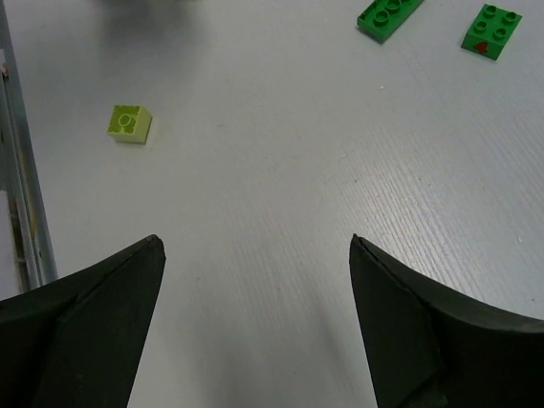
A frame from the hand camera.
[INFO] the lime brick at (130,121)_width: 3.8 centimetres
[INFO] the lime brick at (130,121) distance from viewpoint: 36.0 centimetres
